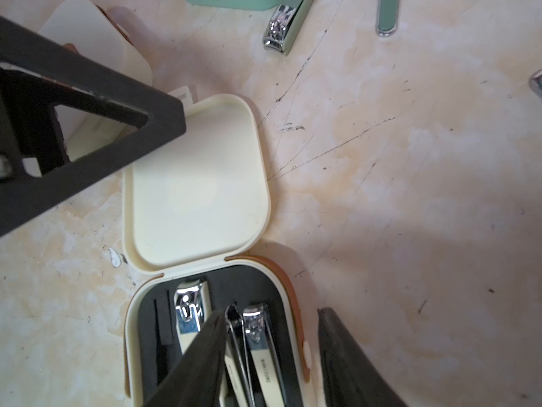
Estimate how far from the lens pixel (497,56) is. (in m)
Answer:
About 0.136 metres
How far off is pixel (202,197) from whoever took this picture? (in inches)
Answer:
About 6.4 inches
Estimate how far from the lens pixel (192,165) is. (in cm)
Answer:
About 16.8 centimetres
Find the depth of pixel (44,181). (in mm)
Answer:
About 82 millimetres
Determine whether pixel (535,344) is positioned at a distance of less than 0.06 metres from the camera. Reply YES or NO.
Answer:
NO
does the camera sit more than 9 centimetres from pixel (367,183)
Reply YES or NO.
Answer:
YES
